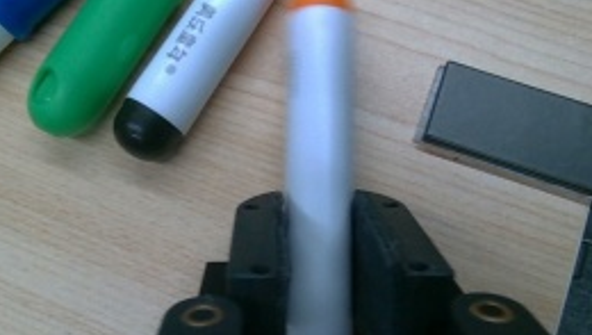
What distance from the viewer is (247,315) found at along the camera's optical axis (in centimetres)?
6.8

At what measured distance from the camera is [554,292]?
111mm

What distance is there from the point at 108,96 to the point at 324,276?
0.066 meters

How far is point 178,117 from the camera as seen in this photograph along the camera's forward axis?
10.8 cm

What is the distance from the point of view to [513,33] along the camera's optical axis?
0.416 feet

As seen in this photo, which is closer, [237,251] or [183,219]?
[237,251]

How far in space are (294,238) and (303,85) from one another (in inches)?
1.12

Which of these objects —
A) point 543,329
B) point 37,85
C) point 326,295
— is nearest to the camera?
point 543,329

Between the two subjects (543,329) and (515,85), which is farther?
(515,85)

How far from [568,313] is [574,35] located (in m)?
0.763

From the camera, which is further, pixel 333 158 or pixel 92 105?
pixel 92 105

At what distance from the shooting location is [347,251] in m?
0.087

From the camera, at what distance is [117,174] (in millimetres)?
117

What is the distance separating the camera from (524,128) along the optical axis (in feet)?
0.381

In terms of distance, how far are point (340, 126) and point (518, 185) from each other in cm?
5.2

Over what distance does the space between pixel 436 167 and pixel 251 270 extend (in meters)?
0.064

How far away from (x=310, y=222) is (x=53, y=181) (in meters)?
0.068

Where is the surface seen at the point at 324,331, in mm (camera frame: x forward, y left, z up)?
(82, -5, -28)

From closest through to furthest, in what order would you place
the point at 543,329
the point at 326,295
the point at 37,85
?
the point at 543,329, the point at 326,295, the point at 37,85

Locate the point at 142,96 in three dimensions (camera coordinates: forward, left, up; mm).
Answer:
(107, 33, 15)

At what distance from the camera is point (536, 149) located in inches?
4.53

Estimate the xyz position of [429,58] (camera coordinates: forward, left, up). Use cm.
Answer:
(12.5, -3.3, 2.7)

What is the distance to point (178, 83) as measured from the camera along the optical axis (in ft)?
0.355
